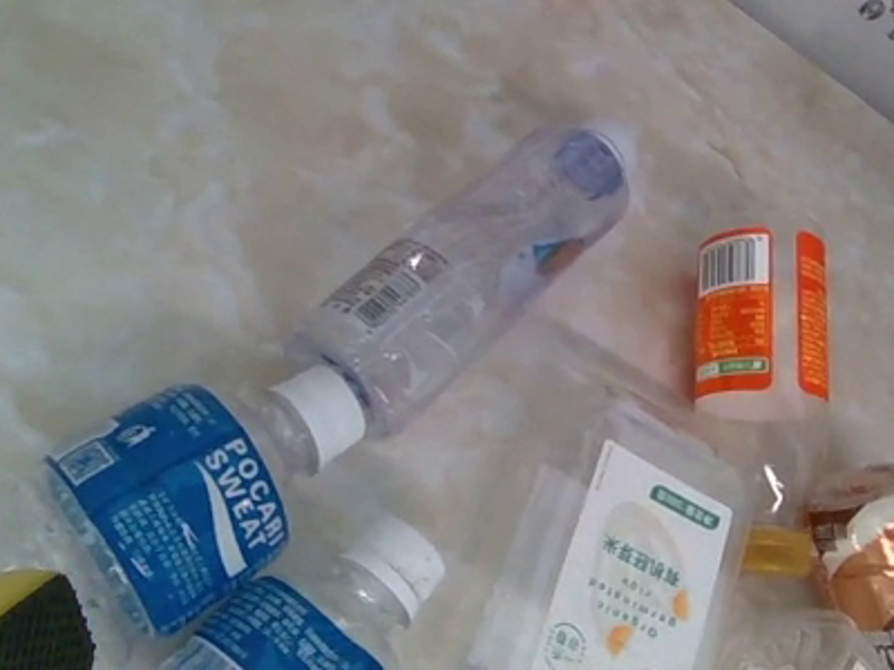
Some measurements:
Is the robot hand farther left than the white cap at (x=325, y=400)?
No
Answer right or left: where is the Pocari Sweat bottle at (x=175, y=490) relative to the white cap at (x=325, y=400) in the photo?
Left
